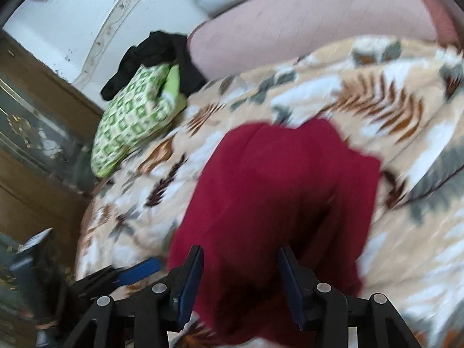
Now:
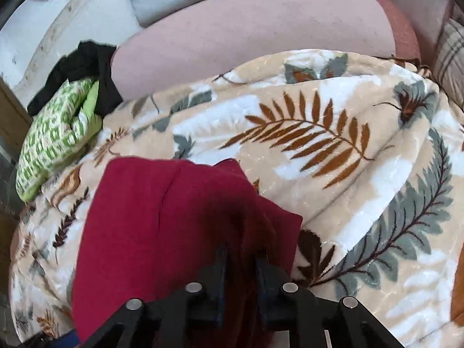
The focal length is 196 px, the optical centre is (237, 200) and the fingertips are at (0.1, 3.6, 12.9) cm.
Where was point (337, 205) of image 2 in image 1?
[405, 154]
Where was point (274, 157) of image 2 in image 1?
[357, 122]
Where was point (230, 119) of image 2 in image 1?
[319, 93]
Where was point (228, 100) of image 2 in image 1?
[314, 78]
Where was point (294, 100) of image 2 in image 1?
[366, 80]
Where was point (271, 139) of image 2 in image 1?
[352, 109]
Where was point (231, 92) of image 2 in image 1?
[311, 73]
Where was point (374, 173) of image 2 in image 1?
[428, 133]
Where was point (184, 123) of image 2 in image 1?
[280, 97]
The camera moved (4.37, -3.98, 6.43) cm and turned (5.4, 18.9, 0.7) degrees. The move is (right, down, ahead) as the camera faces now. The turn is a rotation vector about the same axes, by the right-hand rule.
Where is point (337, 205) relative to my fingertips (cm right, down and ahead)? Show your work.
Same point in image 1: (405, 154)
Lens distortion: too large to triangulate
Depth ≈ 14.1 cm
Right of the camera ≈ 7.9 cm
Down from the camera ≈ 0.4 cm
Offset = (right, down, depth) - fingertips = (7.9, 0.4, 14.1) - (0.1, 3.6, 12.9) = (7.8, -3.2, 1.2) cm
Between the fingers? no
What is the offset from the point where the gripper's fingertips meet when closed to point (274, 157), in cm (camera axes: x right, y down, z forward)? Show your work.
Same point in image 1: (357, 122)
Lens distortion: too large to triangulate
Depth ≈ 20.1 cm
Right of the camera ≈ 3.9 cm
Down from the camera ≈ -4.6 cm
Offset = (right, down, depth) - fingertips = (3.9, -4.6, 20.1) - (0.1, 3.6, 12.9) = (3.8, -8.2, 7.2) cm
Between the fingers? no
